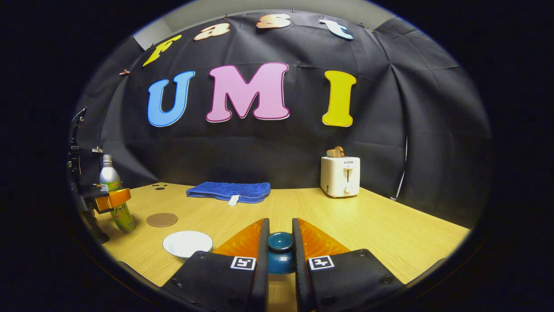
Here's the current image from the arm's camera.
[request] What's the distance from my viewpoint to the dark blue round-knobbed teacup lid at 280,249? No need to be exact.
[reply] about 9cm
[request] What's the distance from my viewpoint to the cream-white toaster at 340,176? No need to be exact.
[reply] about 48cm
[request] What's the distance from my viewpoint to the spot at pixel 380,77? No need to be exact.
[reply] about 49cm
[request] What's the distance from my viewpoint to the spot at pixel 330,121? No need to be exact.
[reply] about 61cm
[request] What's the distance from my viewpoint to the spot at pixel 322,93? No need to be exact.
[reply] about 57cm
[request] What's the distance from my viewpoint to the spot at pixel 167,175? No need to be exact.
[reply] about 66cm
